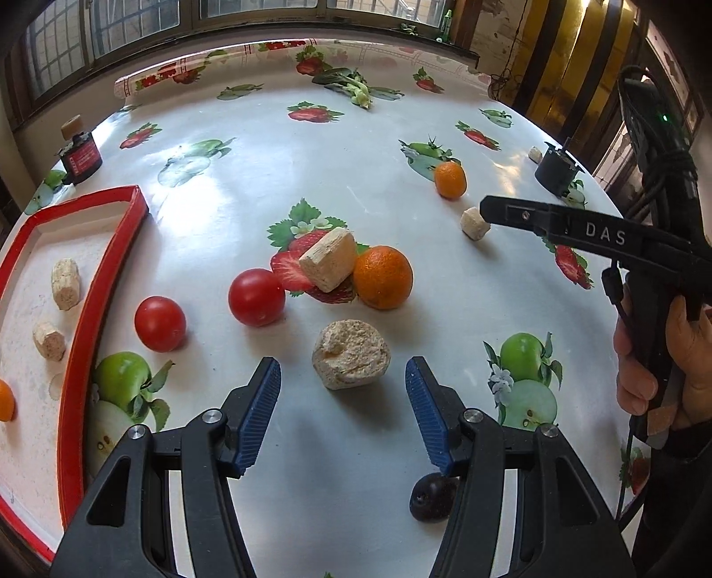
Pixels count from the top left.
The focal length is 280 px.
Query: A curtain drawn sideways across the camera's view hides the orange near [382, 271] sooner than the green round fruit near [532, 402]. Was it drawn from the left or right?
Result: Left.
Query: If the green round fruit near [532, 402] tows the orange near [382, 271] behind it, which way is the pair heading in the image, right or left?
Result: Right.
